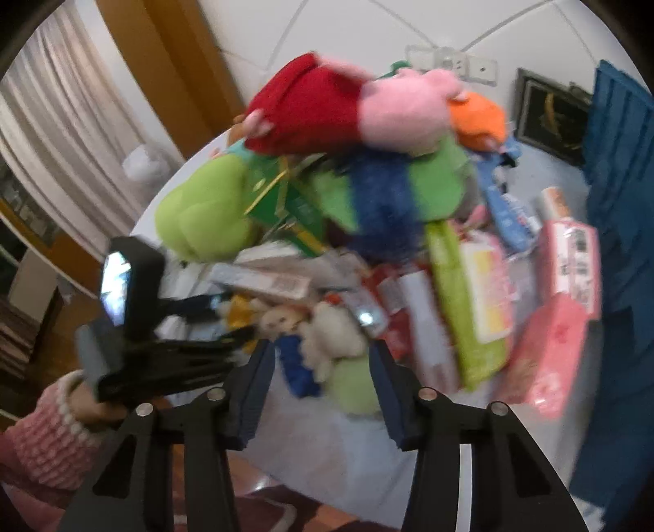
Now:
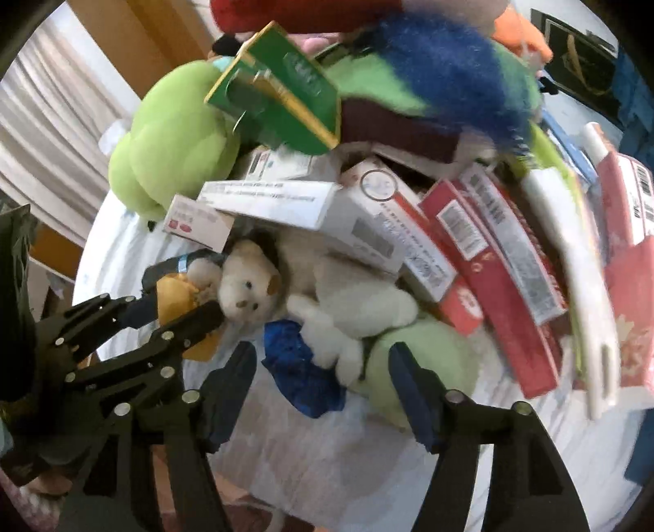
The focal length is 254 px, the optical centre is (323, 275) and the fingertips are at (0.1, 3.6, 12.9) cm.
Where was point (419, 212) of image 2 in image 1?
[369, 282]
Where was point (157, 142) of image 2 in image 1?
[204, 221]
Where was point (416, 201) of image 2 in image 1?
[368, 274]
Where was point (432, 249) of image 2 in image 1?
[374, 306]
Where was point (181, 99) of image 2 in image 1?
[221, 191]
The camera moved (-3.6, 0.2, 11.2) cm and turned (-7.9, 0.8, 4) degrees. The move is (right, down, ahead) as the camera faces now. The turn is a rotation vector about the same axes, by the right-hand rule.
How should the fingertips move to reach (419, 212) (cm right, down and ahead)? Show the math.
Same point in image 1: (369, 282)
Lens distortion: too large to triangulate
Estimated depth ~ 15.5 cm
Right of the camera ~ 6.3 cm
Down from the camera ~ -4.2 cm
Offset = (right, down, depth) - fingertips = (6.3, -4.2, 15.5) - (0.1, 3.6, 12.9) = (6.2, -7.8, 2.6) cm
Between the fingers? no
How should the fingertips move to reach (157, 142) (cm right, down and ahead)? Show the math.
Same point in image 1: (204, 221)
Lens distortion: too large to triangulate
Estimated depth ~ 14.6 cm
Right of the camera ~ -12.9 cm
Down from the camera ~ -10.4 cm
Offset = (right, down, depth) - fingertips = (-12.9, -10.4, 14.6) - (0.1, 3.6, 12.9) = (-13.0, -14.0, 1.7) cm
Between the fingers? no
